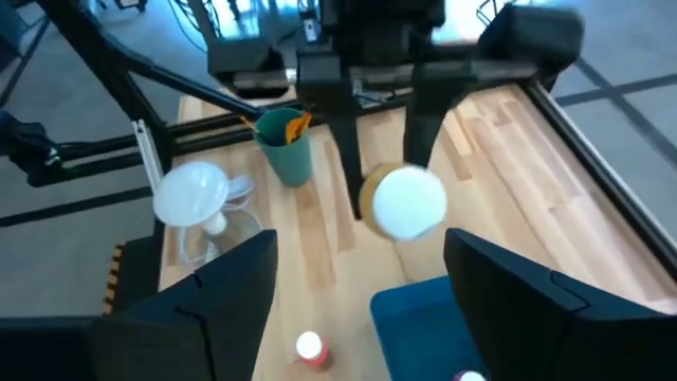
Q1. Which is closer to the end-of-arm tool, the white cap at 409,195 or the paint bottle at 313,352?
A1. The white cap

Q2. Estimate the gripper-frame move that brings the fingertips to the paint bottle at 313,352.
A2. Left 1.4 inches, down 9.4 inches, forward 7.3 inches

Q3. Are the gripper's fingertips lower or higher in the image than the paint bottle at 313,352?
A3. Higher

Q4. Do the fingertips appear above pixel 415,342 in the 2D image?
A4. Yes

